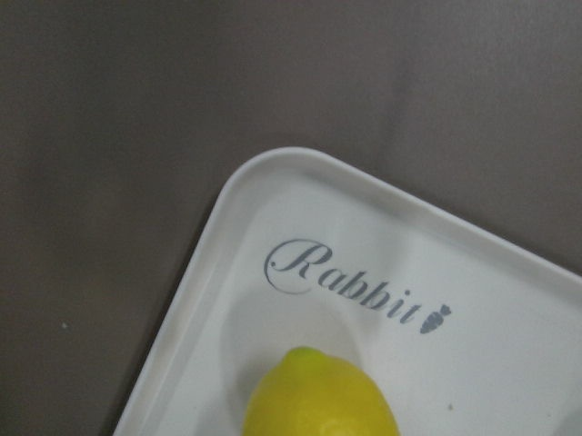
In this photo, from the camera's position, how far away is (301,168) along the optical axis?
0.188 m

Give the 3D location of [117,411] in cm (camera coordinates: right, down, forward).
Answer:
(-8.1, 8.9, 19.8)

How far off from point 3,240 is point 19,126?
0.052 meters

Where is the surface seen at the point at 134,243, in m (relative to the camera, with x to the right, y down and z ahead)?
(-0.072, 0.011, 0.193)

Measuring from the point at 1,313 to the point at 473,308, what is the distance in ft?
0.715

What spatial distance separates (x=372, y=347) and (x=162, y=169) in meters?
0.126

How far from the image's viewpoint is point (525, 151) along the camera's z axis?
19.5 cm

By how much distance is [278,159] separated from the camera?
18.2 cm

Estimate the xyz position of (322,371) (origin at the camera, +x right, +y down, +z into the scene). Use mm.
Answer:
(11, 54, 151)

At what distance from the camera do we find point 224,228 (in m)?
0.188

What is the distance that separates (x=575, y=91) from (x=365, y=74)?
0.320 ft

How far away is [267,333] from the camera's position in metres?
0.196

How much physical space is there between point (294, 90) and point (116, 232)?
10.3 centimetres

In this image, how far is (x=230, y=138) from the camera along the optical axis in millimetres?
191

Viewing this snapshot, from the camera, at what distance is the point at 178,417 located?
0.197 metres

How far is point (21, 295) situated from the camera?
19.3cm

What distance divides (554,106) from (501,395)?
13.7 cm

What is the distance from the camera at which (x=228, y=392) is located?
197 mm
